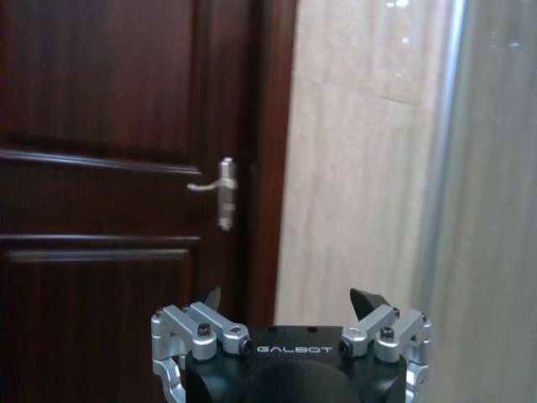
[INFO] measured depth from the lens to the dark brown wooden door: 61.8cm
